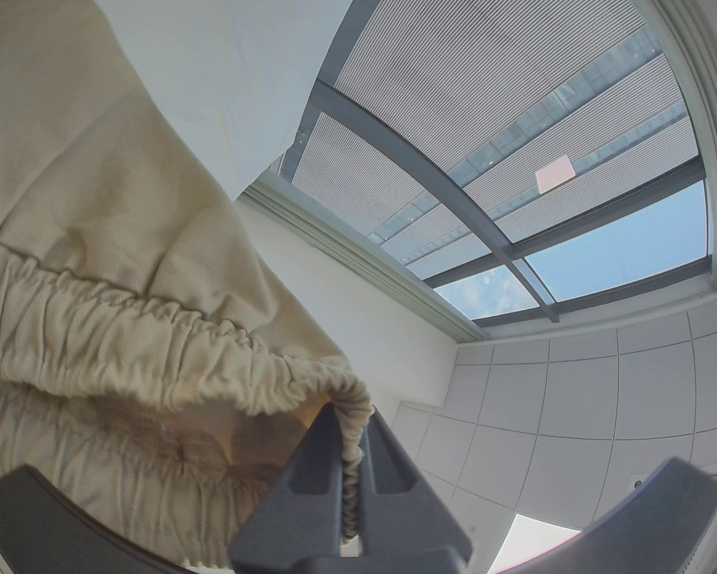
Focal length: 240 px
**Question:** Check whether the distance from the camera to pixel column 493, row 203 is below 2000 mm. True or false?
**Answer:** true

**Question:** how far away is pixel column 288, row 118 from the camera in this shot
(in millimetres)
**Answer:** 942 mm

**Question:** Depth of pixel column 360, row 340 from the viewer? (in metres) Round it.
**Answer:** 2.11 m

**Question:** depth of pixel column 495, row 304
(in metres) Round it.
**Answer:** 2.10 m

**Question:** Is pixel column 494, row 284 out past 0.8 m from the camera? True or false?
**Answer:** true

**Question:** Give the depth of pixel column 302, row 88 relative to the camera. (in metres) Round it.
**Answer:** 0.81 m

